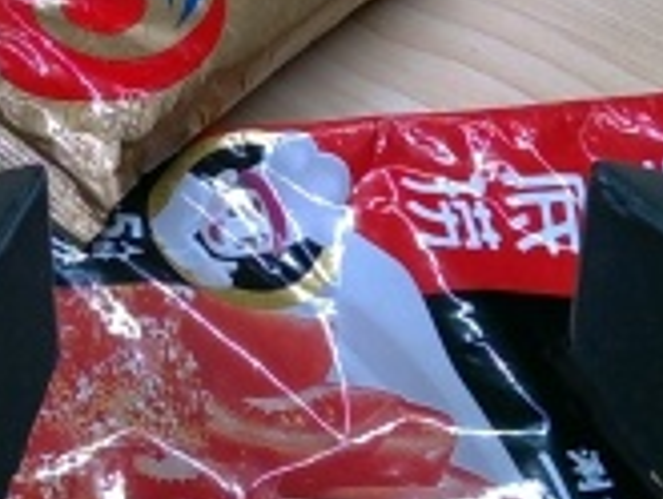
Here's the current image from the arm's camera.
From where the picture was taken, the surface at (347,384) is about 154 mm away.
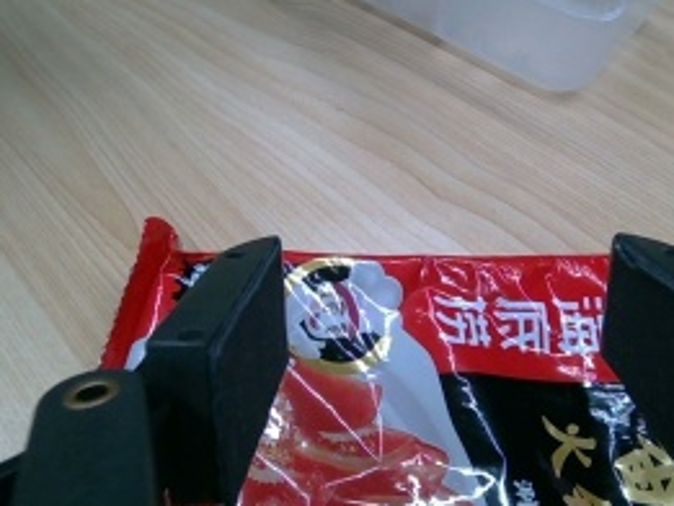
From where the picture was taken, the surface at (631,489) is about 149 mm away.
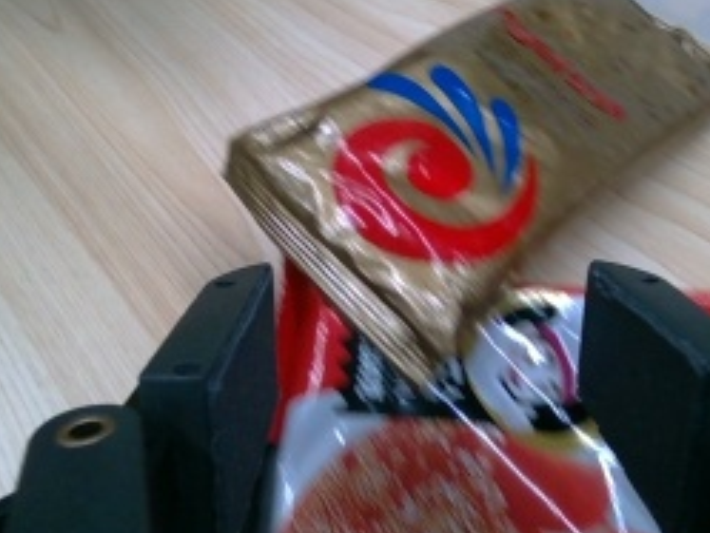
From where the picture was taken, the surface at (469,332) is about 145 mm away.
